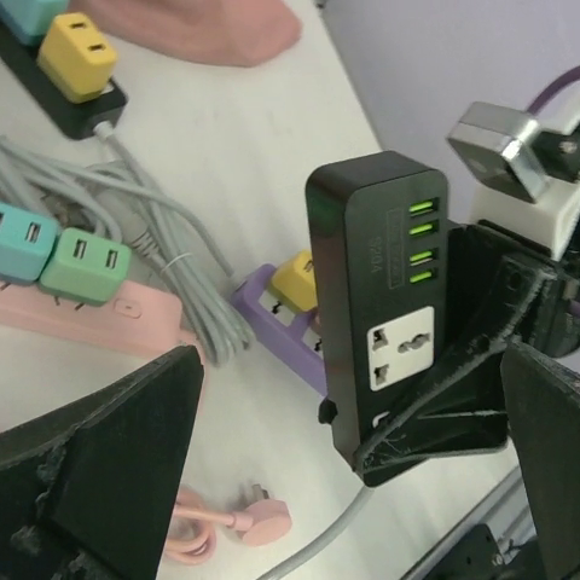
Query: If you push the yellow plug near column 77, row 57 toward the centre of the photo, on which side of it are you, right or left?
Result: left
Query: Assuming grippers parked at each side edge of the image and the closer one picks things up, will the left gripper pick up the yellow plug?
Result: yes
